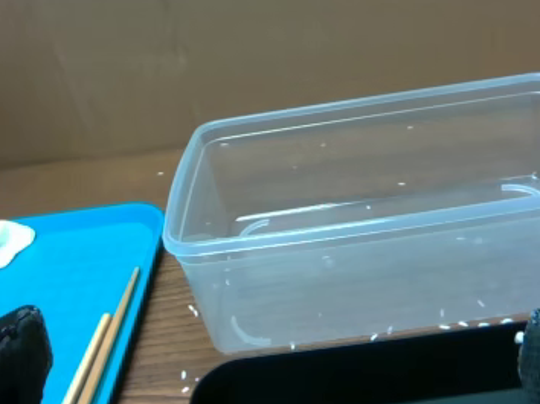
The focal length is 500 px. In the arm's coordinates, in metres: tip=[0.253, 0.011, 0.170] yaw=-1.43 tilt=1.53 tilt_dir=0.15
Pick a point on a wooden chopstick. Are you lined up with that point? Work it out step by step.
Wooden chopstick: pixel (95, 374)
Where the gripper would land if it went straight down: below the image
Offset right in the image ≈ -0.150 m
Offset up in the image ≈ 0.150 m
Image right, in the arm's axes = (cos(yaw), sin(yaw)) = (cos(-1.43), sin(-1.43)) = (0.140, -0.990)
Image up, in the arm's axes = (-sin(yaw), cos(yaw)) = (0.990, 0.140)
Move = offset right × image right + offset up × image up = -0.150 × (0.140, -0.990) + 0.150 × (0.990, 0.140) = (0.128, 0.169) m
Target = tip + move = (0.253, 0.011) + (0.128, 0.169) = (0.381, 0.180) m
Length of the move = √(0.128² + 0.169²) = 0.212 m
Lined up (within 0.02 m)? 0.212 ≥ 0.02, so no
